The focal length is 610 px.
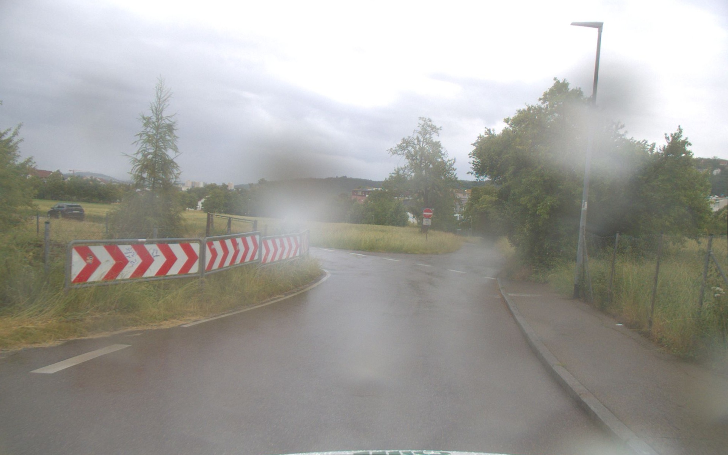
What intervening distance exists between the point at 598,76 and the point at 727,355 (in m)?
8.98

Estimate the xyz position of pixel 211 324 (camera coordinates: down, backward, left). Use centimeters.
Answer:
(169, -1075, 278)

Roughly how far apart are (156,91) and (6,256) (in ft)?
44.6

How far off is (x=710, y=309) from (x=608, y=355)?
1.43 meters

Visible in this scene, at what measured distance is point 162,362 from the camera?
22.1ft

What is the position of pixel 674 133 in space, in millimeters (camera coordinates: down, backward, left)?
(-2628, -18749, -9333)

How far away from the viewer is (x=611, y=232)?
67.6ft

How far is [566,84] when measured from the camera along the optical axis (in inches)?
807

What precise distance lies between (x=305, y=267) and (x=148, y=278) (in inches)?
242

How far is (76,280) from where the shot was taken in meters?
8.68

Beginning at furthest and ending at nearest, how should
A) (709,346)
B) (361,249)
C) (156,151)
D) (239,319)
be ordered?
1. (361,249)
2. (156,151)
3. (239,319)
4. (709,346)

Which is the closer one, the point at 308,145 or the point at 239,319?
the point at 239,319

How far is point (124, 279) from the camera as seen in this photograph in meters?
9.37

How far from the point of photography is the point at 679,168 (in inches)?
743

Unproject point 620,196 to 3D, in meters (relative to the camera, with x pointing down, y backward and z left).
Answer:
(-0.85, -20.37, -8.33)

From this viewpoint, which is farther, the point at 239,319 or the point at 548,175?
the point at 548,175

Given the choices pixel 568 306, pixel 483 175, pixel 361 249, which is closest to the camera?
pixel 568 306

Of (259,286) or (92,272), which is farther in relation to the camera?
(259,286)

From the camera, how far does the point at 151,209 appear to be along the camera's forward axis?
2251cm

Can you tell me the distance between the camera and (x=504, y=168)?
2504cm

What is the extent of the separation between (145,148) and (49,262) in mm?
14306

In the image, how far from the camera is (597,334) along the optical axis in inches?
356

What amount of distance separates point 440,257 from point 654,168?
1537 centimetres
